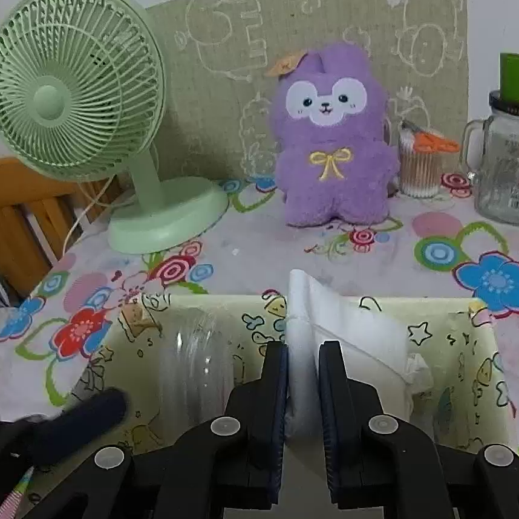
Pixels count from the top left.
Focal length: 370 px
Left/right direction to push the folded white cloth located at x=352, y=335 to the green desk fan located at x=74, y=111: left.
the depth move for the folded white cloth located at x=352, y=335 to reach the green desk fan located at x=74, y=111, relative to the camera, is farther
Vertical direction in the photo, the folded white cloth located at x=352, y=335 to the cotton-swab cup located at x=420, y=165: up.
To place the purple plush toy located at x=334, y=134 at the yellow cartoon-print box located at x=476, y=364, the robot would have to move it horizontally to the right in the image.
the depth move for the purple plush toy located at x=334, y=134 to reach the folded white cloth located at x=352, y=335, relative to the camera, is closer
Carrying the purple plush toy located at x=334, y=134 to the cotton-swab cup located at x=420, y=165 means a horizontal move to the right in the frame.
